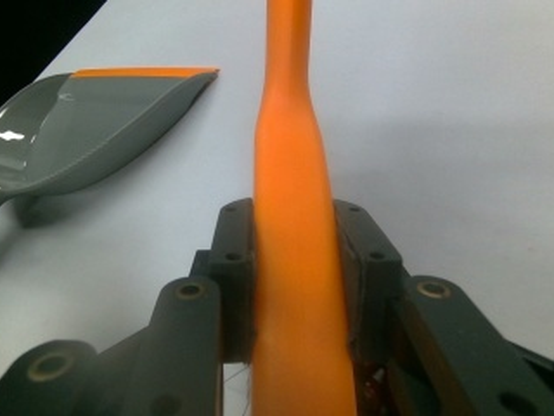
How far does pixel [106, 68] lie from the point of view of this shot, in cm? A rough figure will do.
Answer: 33
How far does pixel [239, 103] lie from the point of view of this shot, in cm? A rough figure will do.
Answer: 24
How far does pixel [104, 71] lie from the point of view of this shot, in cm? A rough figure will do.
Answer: 33
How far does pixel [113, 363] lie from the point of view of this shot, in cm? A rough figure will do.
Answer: 6
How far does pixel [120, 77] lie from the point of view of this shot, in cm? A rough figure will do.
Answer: 31
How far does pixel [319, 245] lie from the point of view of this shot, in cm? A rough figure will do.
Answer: 9
